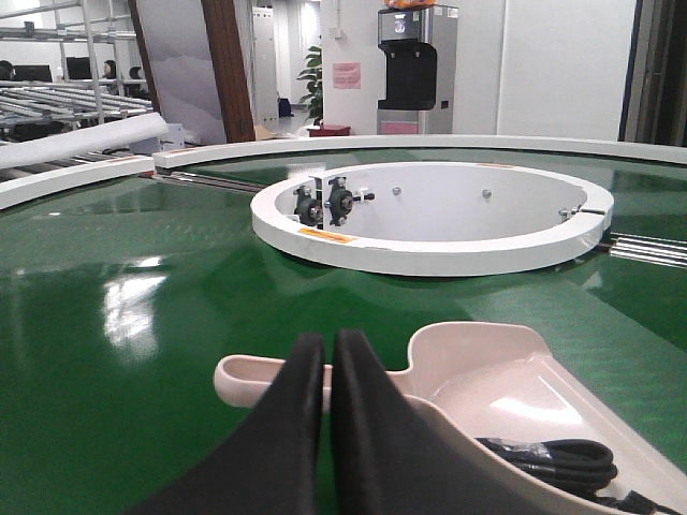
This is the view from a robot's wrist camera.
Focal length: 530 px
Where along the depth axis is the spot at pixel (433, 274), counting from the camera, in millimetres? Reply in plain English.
The spot at pixel (433, 274) appears at a camera distance of 639 mm.

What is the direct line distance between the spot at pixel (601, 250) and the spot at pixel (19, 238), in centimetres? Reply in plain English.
Between the spot at pixel (601, 250) and the spot at pixel (19, 238), the distance is 87.5 cm.

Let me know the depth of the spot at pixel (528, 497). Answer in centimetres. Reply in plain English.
Along the camera's viewing axis, the spot at pixel (528, 497) is 26.9 cm out.

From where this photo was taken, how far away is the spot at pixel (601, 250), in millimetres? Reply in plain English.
From the viewpoint of this photo, the spot at pixel (601, 250) is 733 mm away.

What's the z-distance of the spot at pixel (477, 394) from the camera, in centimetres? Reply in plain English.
The distance from the camera to the spot at pixel (477, 394) is 42.3 cm.

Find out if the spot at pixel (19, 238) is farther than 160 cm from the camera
No

